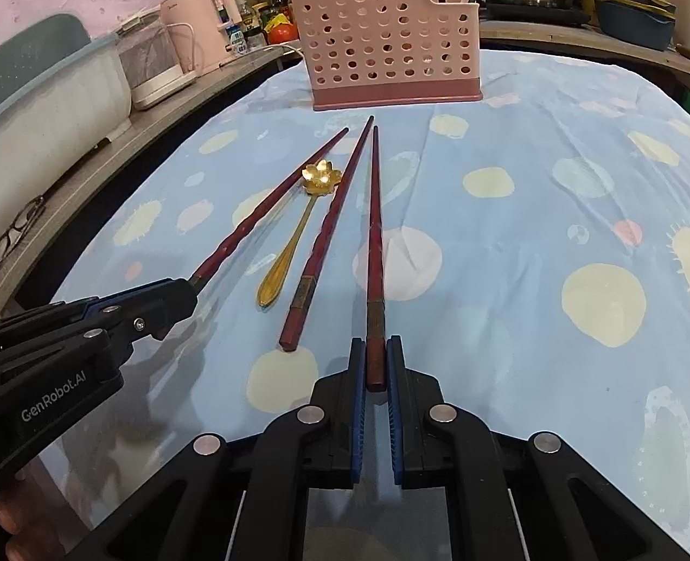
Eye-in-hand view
Operator: The spot at pixel (216, 20) — depth, in cm? Format: JSON
Robot: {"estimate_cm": 58}
Operator: Out of the spot at pixel (351, 275) and the spot at pixel (315, 498), which is closer in? Format: JSON
Robot: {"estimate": "spot at pixel (315, 498)"}
Operator: Depth estimate for the spot at pixel (547, 436), please. (in cm) Format: JSON
Robot: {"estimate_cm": 6}
Operator: checking depth order, the spot at pixel (222, 3) or the spot at pixel (626, 386) nearer the camera? Format: JSON
Robot: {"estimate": "spot at pixel (626, 386)"}
Operator: Estimate the distance that separates the spot at pixel (351, 275) and the spot at pixel (222, 3). (in cm) Format: JSON
Robot: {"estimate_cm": 83}
